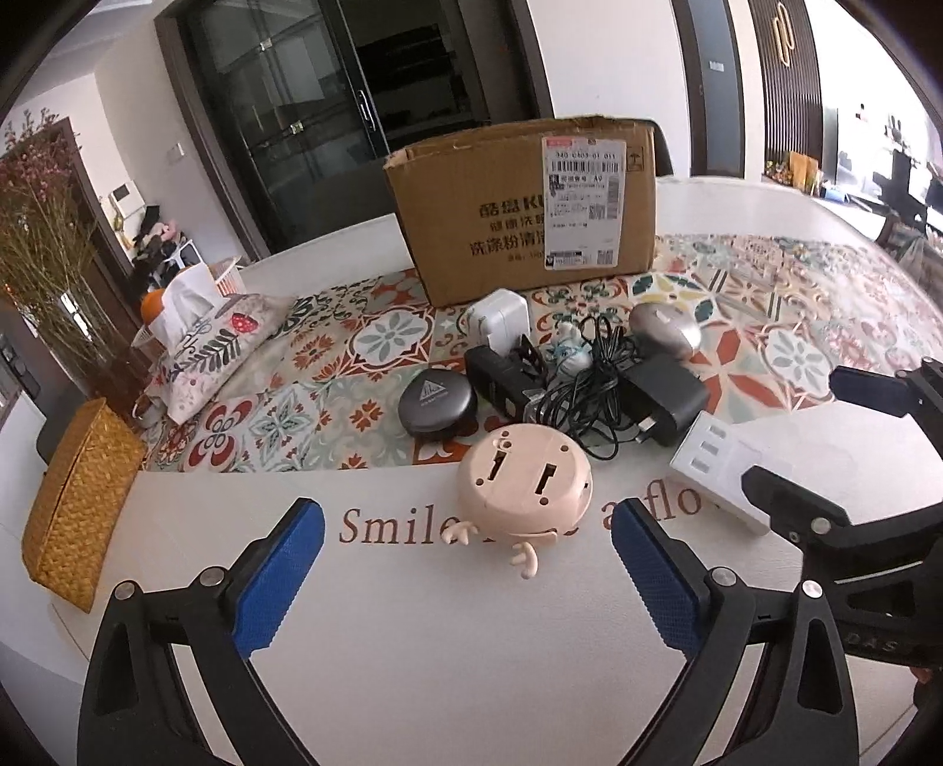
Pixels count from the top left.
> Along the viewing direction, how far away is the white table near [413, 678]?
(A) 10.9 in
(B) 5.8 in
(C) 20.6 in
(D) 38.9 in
B
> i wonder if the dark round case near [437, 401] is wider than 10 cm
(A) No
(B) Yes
A
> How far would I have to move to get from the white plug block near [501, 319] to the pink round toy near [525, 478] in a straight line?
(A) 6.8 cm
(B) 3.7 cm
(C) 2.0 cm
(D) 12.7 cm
D
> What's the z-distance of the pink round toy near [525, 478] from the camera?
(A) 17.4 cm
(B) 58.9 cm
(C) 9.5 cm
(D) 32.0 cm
A
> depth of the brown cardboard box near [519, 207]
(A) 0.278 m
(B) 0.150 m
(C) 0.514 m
A
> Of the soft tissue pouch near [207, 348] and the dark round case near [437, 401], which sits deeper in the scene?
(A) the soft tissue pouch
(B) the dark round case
A
